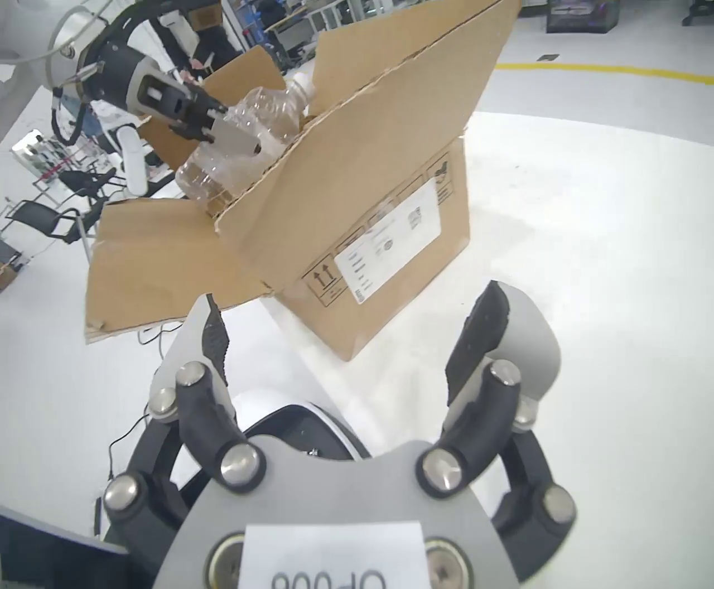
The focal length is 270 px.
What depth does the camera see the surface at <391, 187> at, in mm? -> About 207 mm from the camera.
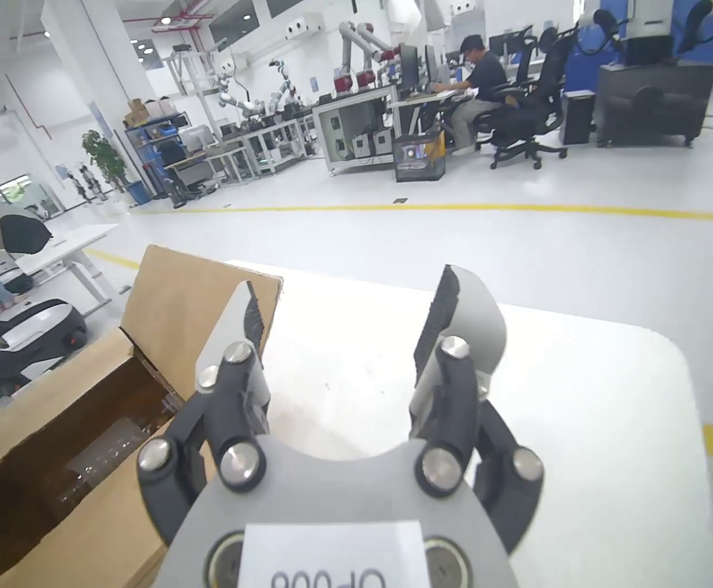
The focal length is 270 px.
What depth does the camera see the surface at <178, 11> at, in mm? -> About 4963 mm from the camera.
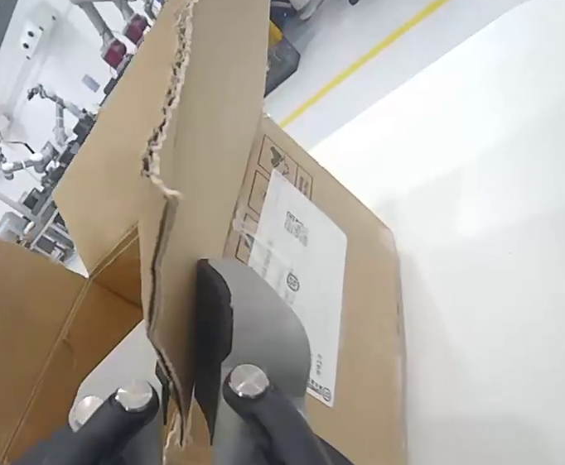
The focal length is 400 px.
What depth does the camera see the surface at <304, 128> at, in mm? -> About 2046 mm from the camera.
